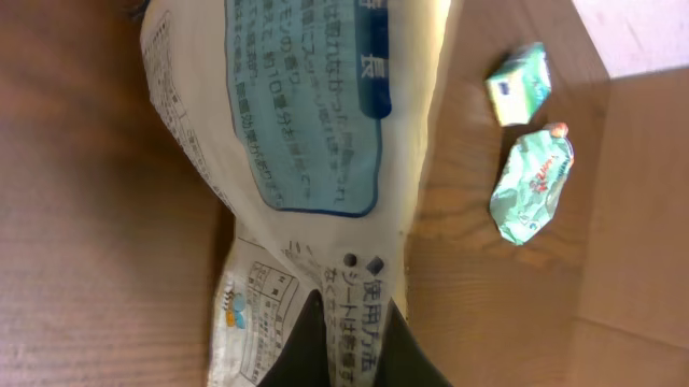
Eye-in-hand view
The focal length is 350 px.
The range from the camera to the point at (481, 23) is 32.3 cm.
Looking at the point at (431, 299) and the point at (337, 289), the camera sits closer to the point at (337, 289).
The point at (494, 259) appears at a camera distance of 36.4 cm.
Along the camera's viewing axis, the point at (535, 262) is 44.2 cm out.
From the viewpoint of this photo, the point at (430, 125) is 27.5 cm away.
